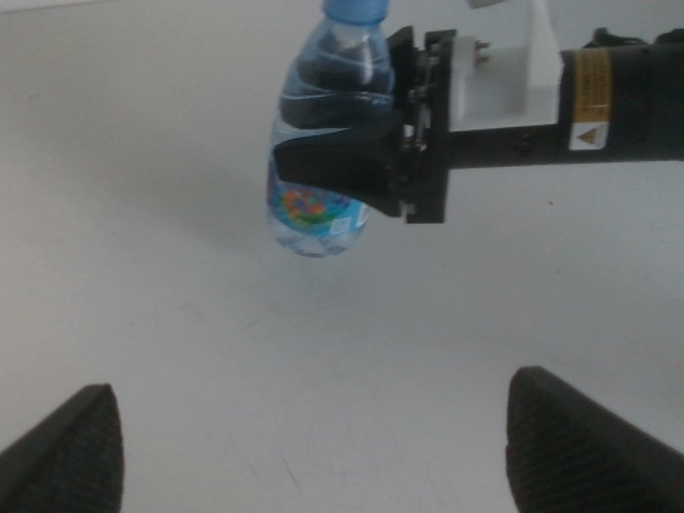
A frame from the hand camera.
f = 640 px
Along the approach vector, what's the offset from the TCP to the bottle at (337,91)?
19.6 centimeters
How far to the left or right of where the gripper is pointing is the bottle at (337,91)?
Right by 1.3 centimeters
